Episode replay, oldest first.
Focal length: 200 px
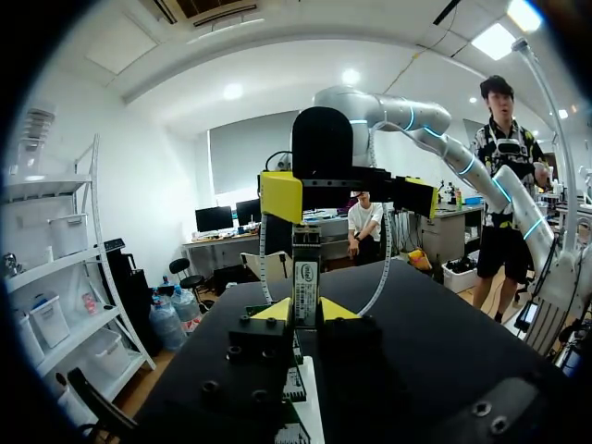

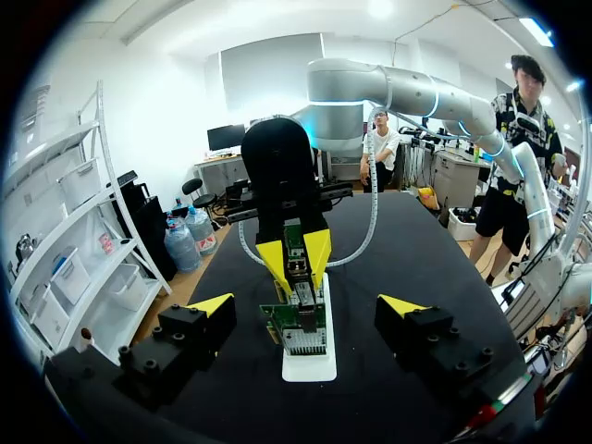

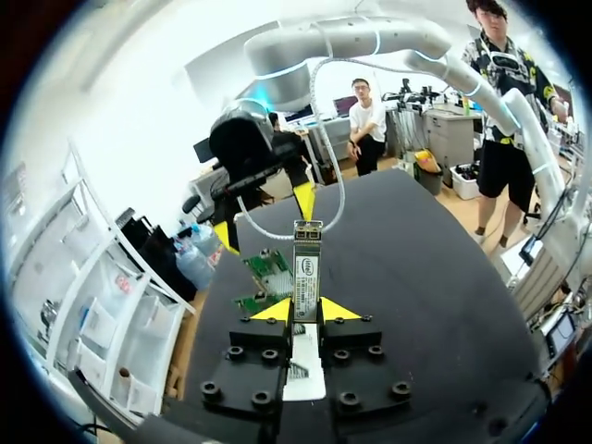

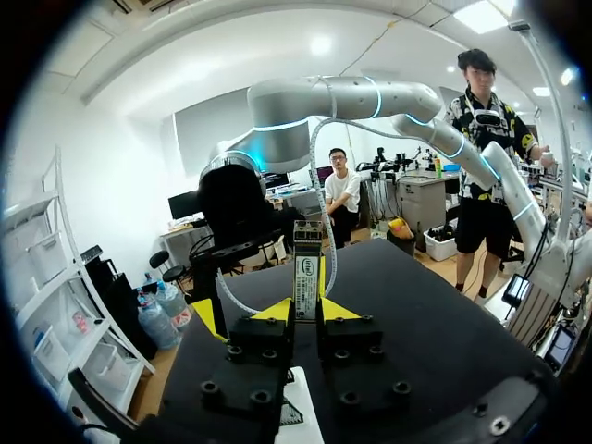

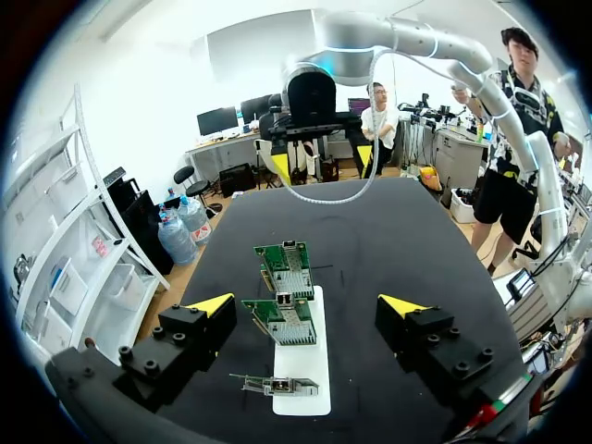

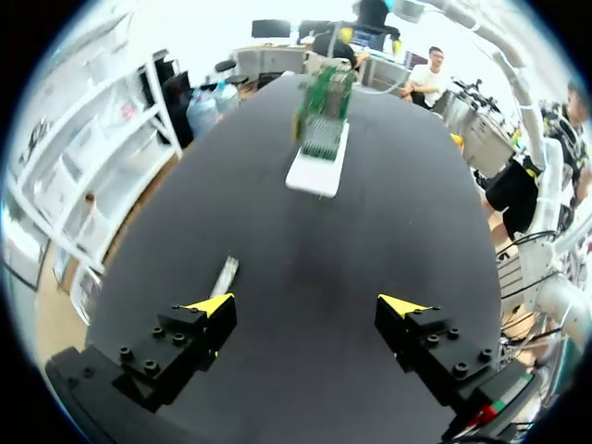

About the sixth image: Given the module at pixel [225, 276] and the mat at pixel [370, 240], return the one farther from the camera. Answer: the mat
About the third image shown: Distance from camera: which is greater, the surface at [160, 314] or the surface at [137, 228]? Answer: the surface at [137, 228]
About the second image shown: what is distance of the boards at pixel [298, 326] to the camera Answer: 0.20 m
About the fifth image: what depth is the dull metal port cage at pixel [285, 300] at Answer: 0.17 m
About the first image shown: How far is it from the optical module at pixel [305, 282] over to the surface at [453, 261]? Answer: 2.09 m
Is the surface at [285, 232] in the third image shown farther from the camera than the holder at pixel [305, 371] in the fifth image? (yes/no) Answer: yes
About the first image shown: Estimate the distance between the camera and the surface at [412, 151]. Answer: 2.79 m
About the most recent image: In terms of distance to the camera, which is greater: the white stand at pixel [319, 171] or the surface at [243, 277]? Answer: the white stand at pixel [319, 171]
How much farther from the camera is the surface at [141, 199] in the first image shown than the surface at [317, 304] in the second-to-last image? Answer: 1.30 m
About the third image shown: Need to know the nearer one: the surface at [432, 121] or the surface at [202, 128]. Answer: the surface at [432, 121]
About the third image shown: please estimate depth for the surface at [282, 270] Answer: 0.30 m
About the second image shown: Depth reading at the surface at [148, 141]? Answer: 1.44 m
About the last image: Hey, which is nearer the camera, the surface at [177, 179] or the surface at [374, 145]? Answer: the surface at [177, 179]
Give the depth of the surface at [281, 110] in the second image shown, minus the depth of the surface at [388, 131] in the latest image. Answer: 2.17 m
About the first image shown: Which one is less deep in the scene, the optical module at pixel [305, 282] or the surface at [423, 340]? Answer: the optical module at pixel [305, 282]
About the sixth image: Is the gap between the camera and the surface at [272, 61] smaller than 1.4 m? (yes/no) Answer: no
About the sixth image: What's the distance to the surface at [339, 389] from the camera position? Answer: 0.15 m
